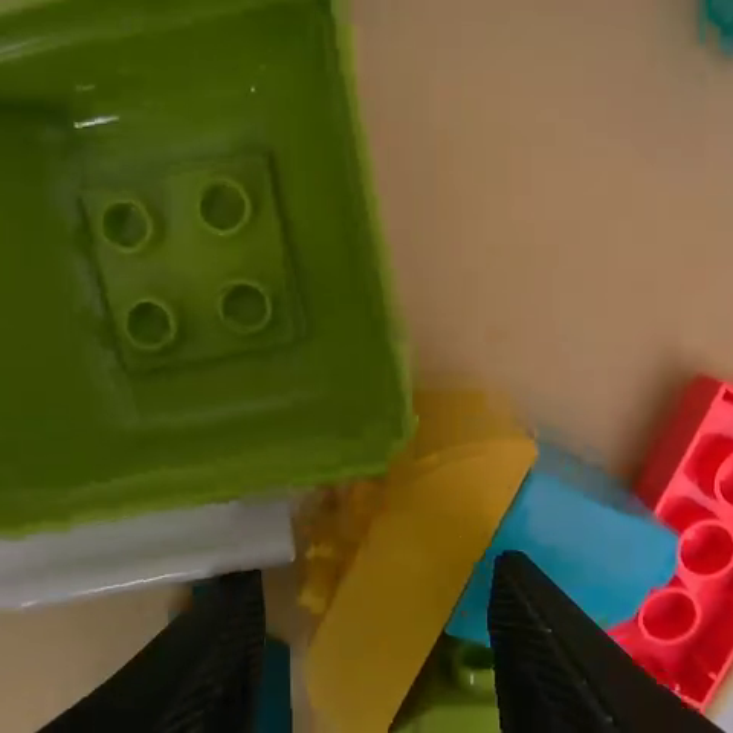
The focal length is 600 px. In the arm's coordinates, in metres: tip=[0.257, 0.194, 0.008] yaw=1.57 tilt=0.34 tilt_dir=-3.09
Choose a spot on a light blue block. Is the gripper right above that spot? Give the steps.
Light blue block: at (576, 533)
Spot straight below the gripper: (380, 574)
Gap right in the image: about 0.033 m
Gap up in the image: about 0.006 m
Image right, in the arm's axes = (cos(yaw), sin(yaw)) = (cos(1.57), sin(1.57)) = (0.001, 1.000)
Image up, in the arm's axes = (-sin(yaw), cos(yaw)) = (-1.000, 0.001)
Move = gap right * image right + gap up * image up = 0.033 * (0.001, 1.000) + 0.006 * (-1.000, 0.001) = (-0.006, 0.033) m
Goal = tip + move = (0.257, 0.194) + (-0.006, 0.033) = (0.251, 0.227) m
Distance to move = sqrt((-0.006)^2 + 0.033^2) = 0.034 m
Lined up (within 0.02 m)? 0.034 >= 0.02, so no
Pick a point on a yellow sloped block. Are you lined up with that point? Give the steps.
Yellow sloped block: at (402, 588)
Spot straight below the gripper: (380, 574)
Gap right in the image: about 0.004 m
Gap up in the image: about -0.003 m
Image right, in the arm's axes = (cos(yaw), sin(yaw)) = (cos(1.57), sin(1.57)) = (0.001, 1.000)
Image up, in the arm's axes = (-sin(yaw), cos(yaw)) = (-1.000, 0.001)
Move = gap right * image right + gap up * image up = 0.004 * (0.001, 1.000) + (-0.003) * (-1.000, 0.001) = (0.003, 0.004) m
Goal = tip + move = (0.257, 0.194) + (0.003, 0.004) = (0.260, 0.198) m
Distance to move = sqrt(0.003^2 + 0.004^2) = 0.005 m
Lined up (within 0.02 m)? 0.005 < 0.02, so yes
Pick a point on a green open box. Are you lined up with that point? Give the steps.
Green open box: at (150, 307)
Spot straight below the gripper: (380, 574)
Gap right in the image: about -0.042 m
Gap up in the image: about 0.044 m
Image right, in the arm's axes = (cos(yaw), sin(yaw)) = (cos(1.57), sin(1.57)) = (0.001, 1.000)
Image up, in the arm's axes = (-sin(yaw), cos(yaw)) = (-1.000, 0.001)
Move = gap right * image right + gap up * image up = -0.042 * (0.001, 1.000) + 0.044 * (-1.000, 0.001) = (-0.044, -0.042) m
Goal = tip + move = (0.257, 0.194) + (-0.044, -0.042) = (0.213, 0.152) m
Distance to move = sqrt((-0.044)^2 + (-0.042)^2) = 0.061 m
Lined up (within 0.02 m)? 0.061 >= 0.02, so no
